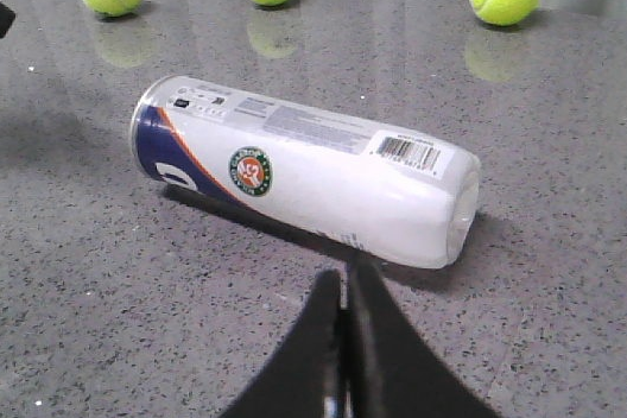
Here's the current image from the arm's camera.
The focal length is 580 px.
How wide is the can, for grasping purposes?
7 cm
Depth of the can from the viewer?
30 cm
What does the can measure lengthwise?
22 cm
